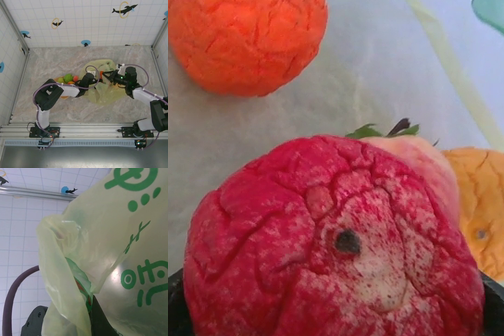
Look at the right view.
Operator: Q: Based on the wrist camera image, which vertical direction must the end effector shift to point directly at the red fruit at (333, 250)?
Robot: up
